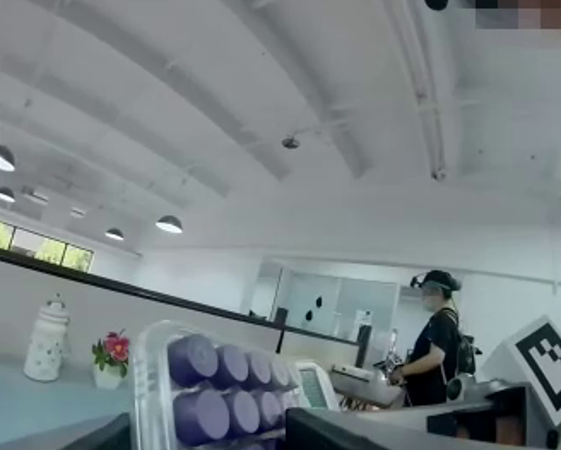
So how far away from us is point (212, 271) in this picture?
About 515.2 cm from the camera.
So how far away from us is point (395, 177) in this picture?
About 404.2 cm from the camera.
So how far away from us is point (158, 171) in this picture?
About 478.8 cm from the camera.
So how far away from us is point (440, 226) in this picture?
About 338.6 cm from the camera.
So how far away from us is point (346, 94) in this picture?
About 308.4 cm from the camera.
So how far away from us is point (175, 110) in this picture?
About 352.7 cm from the camera.
